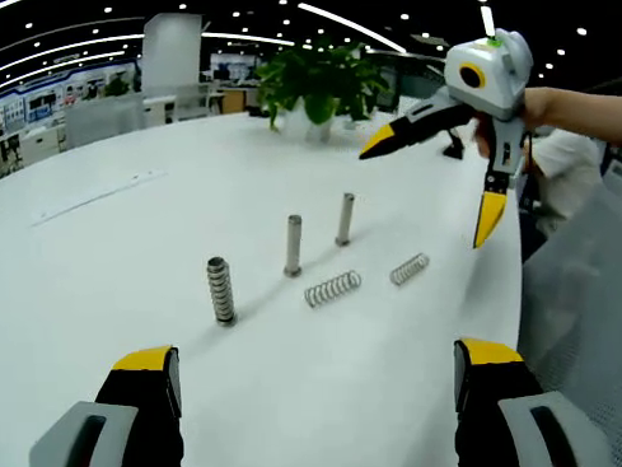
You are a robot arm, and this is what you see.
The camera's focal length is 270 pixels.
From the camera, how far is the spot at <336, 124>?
I'd estimate 104.1 cm.
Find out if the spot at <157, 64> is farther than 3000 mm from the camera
yes
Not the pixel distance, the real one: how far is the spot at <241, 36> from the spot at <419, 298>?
About 655.7 cm.
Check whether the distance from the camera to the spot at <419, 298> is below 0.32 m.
yes
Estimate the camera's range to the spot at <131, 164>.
Roughly 49.5 cm.
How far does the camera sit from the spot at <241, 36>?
474.0 cm or so.
